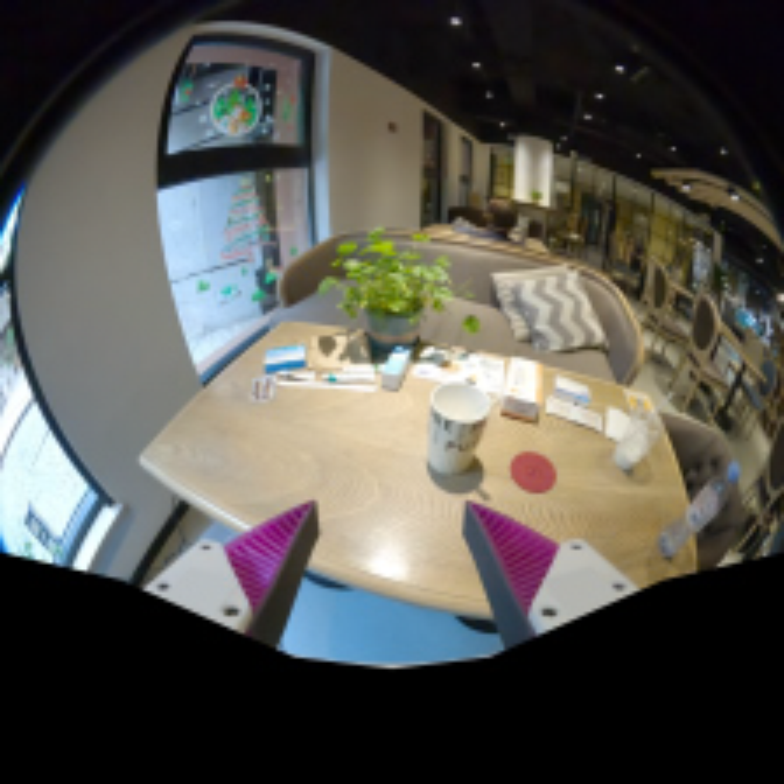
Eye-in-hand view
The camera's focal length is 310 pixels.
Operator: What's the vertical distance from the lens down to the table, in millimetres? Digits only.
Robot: 412
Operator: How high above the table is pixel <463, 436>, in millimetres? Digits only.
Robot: 101
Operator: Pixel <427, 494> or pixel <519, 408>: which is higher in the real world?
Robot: pixel <519, 408>
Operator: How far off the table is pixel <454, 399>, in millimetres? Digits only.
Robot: 100
